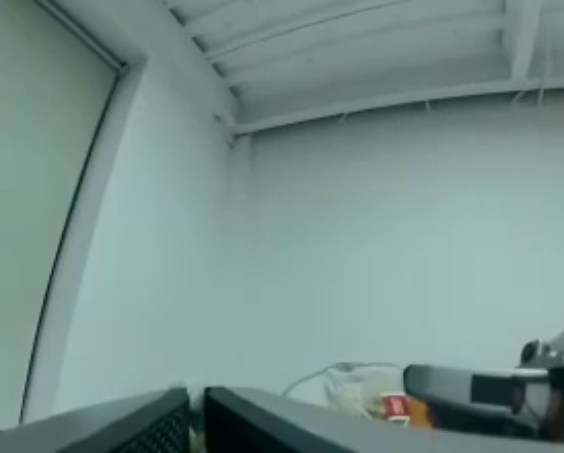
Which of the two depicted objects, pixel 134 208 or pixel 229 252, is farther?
pixel 229 252

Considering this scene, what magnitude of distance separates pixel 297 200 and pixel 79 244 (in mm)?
1413

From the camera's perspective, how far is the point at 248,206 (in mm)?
2213

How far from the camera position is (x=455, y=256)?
1.731m

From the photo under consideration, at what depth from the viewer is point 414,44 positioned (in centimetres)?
182.0

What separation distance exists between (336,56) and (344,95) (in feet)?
0.870

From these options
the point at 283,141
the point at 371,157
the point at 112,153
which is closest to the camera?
the point at 112,153

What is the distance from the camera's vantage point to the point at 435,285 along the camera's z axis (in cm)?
171.0

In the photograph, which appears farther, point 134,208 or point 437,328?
point 437,328

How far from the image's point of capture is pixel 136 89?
4.688ft

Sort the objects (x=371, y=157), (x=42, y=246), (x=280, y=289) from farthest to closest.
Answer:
(x=371, y=157), (x=280, y=289), (x=42, y=246)

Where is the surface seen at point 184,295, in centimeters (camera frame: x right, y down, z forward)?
(-54.8, 40.4, 169.9)

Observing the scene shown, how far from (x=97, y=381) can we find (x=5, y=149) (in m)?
1.071

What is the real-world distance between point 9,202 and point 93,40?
1038 mm

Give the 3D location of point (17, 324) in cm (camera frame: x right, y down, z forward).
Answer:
(-101.7, 40.7, 90.0)

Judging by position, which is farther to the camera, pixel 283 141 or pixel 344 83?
pixel 283 141

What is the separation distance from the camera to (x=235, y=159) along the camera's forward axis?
235.9cm

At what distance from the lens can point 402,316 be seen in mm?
1700

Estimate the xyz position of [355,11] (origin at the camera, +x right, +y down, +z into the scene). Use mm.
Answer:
(477, -1205, 1624)

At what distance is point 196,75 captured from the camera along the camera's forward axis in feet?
5.978

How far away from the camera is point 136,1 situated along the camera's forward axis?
1332mm

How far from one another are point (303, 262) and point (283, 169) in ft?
2.308

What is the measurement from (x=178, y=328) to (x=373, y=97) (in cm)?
188.8
